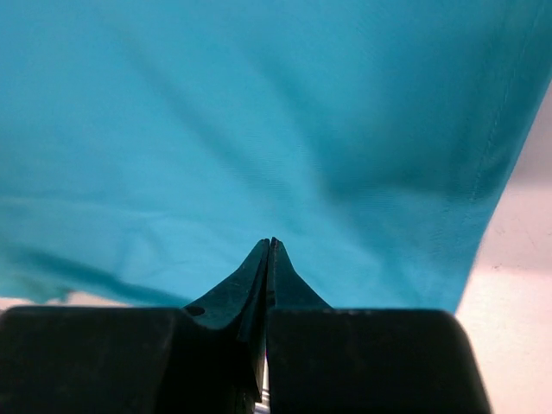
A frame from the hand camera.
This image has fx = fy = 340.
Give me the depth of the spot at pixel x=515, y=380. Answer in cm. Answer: 22.0cm.
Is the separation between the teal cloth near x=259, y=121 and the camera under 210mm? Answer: Yes.
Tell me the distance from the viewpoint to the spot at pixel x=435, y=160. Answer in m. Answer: 0.142m.
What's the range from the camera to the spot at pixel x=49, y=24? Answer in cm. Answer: 16.8cm.
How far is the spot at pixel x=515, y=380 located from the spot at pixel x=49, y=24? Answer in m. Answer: 0.343m.
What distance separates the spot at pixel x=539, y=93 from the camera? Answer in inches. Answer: 4.5in.
